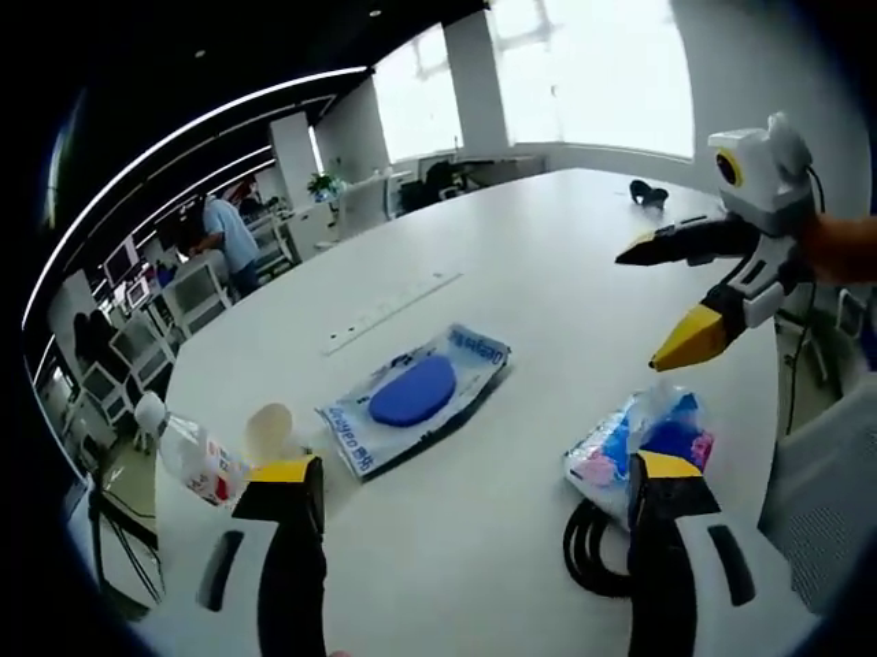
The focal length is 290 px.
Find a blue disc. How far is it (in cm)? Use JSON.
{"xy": [415, 396], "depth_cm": 31.0}
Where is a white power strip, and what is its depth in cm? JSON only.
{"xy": [388, 307], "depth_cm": 49.3}
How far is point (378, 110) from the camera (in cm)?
320.0
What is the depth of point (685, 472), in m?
0.075
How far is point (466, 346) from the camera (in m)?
0.357
